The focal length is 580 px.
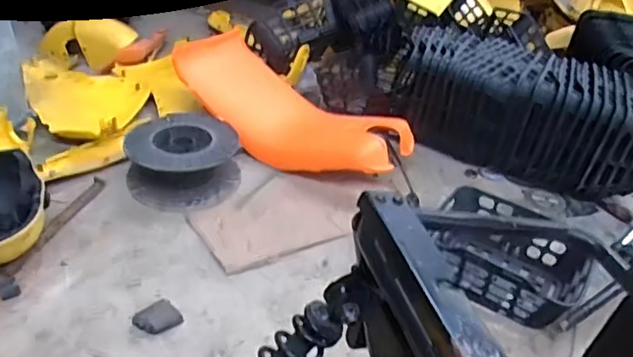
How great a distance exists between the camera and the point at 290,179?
1.421 m

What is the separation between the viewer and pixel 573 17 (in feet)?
7.543

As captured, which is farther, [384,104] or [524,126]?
[384,104]

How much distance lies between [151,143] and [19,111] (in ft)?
1.495

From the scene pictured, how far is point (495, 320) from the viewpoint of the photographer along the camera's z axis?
115.1 centimetres

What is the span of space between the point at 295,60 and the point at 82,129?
2.262 feet

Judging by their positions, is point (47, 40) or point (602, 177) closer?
point (602, 177)

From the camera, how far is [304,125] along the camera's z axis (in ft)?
5.168

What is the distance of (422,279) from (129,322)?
78.9cm

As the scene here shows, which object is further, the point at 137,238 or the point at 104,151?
the point at 104,151

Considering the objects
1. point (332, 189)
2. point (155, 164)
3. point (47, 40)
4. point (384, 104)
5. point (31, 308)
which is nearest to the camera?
point (31, 308)

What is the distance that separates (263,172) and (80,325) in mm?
567

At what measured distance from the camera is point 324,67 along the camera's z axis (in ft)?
5.993

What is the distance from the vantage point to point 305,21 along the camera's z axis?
182.4 centimetres

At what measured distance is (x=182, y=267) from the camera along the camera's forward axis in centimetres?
116.5

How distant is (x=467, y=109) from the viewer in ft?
4.964

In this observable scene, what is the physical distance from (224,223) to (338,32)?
813mm

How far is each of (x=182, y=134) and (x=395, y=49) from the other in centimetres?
85.9

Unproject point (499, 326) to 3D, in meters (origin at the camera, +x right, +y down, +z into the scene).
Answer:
(0.357, 0.289, 1.135)

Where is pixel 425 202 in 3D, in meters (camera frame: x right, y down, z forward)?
(0.268, 0.059, 1.425)

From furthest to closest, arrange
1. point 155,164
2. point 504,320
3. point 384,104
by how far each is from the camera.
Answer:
point 384,104
point 155,164
point 504,320

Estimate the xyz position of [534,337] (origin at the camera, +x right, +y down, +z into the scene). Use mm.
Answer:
(414, 301, 1104)

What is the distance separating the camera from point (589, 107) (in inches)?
53.61
